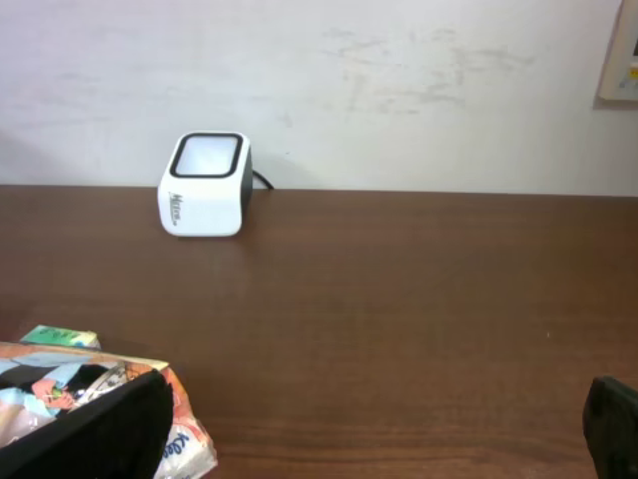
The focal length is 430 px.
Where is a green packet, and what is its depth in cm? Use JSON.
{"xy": [68, 334], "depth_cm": 30.8}
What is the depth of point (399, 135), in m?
0.591
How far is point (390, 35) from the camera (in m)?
0.528
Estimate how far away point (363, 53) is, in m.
0.538
